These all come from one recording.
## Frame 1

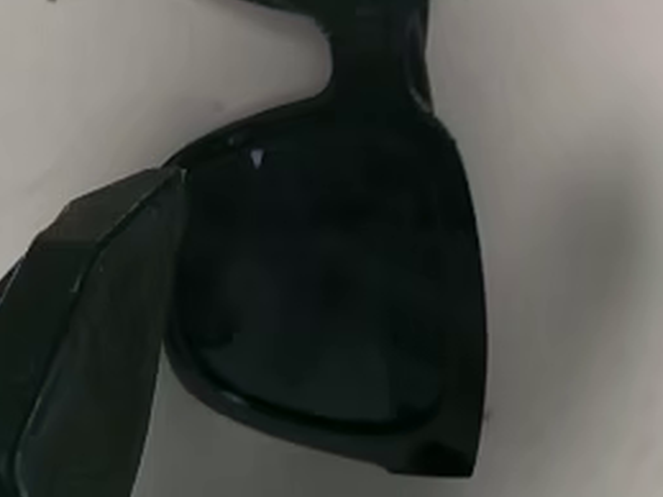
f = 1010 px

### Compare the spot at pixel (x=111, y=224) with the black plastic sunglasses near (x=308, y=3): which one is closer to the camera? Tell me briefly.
The spot at pixel (x=111, y=224) is closest.

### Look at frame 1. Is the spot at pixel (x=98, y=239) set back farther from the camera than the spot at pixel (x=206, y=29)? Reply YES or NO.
NO

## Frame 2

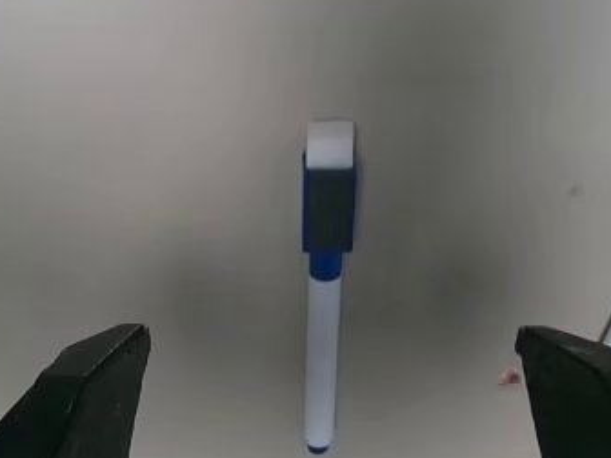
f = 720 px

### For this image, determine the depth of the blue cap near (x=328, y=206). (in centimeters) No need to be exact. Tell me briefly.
The depth is 17 centimeters.

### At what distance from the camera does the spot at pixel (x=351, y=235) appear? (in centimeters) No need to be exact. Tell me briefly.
I'd estimate 18 centimeters.

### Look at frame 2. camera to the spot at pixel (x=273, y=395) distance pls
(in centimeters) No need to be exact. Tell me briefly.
Depth: 21 centimeters.

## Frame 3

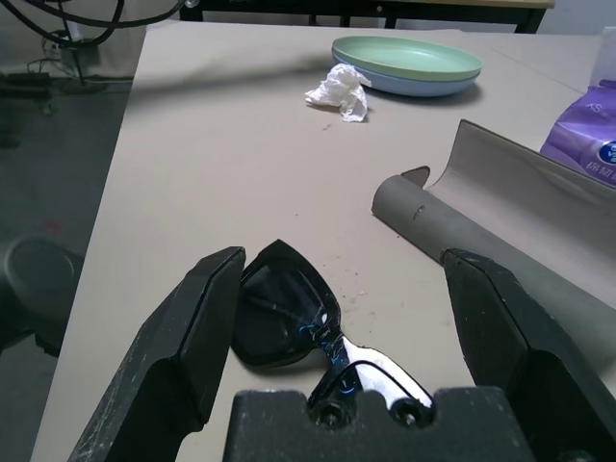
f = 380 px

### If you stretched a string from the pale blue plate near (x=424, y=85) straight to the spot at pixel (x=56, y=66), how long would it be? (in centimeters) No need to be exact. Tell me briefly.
246 centimeters or so.

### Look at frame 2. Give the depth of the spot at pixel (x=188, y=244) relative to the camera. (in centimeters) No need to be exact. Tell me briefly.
The depth is 18 centimeters.

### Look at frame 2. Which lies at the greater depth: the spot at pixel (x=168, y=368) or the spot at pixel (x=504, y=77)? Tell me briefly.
Probably the spot at pixel (x=168, y=368).

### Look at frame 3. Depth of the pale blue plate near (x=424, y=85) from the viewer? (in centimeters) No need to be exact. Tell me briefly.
It's 42 centimeters away.

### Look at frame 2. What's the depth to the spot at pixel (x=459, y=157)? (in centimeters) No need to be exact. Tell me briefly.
17 centimeters from the camera.

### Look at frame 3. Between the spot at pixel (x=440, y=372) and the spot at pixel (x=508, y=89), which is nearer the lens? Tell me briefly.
The spot at pixel (x=440, y=372), by the look of it.

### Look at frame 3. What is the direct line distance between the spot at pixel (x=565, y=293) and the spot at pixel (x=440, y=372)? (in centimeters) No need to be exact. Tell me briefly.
I'd say 8 centimeters.

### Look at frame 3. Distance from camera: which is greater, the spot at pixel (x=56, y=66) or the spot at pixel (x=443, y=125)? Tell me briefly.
the spot at pixel (x=56, y=66)

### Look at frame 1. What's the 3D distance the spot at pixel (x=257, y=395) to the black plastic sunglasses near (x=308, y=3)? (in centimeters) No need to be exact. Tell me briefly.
The distance is about 6 centimeters.

